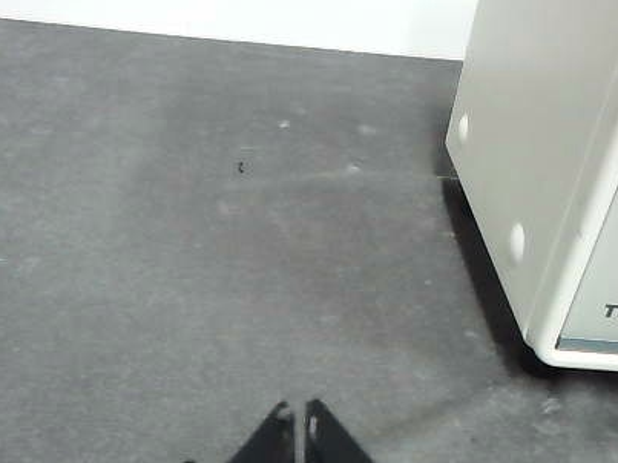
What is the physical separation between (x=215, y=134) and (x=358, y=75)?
191 mm

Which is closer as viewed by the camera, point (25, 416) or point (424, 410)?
point (25, 416)

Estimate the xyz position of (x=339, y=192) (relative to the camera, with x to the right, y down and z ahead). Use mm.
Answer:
(20, -25, 453)

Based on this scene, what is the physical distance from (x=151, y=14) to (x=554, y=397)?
553mm

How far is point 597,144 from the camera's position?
0.24 m

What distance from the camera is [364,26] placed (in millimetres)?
704

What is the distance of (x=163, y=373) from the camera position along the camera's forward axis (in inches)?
11.60

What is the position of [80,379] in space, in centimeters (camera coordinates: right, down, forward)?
(-9.5, 6.2, 28.7)

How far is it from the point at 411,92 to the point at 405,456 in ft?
1.37

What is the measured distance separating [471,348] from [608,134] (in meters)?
0.13

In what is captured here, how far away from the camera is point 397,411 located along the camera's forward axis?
11.36 inches

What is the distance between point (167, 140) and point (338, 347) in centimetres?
24.2

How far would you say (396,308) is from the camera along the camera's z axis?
34.9 centimetres

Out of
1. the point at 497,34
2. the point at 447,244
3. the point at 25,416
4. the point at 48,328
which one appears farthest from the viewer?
the point at 447,244

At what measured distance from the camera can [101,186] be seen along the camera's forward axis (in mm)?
431

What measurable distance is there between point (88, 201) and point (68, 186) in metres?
0.02

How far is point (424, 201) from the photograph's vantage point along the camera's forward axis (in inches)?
17.81

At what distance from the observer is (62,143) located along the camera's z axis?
0.48 meters

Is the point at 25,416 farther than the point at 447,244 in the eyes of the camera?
No

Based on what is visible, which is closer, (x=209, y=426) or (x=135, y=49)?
(x=209, y=426)

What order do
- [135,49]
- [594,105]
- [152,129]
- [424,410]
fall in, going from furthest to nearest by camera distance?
1. [135,49]
2. [152,129]
3. [424,410]
4. [594,105]

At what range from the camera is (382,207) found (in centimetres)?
44.0

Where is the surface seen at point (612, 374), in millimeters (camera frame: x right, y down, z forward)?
(139, 66, 321)
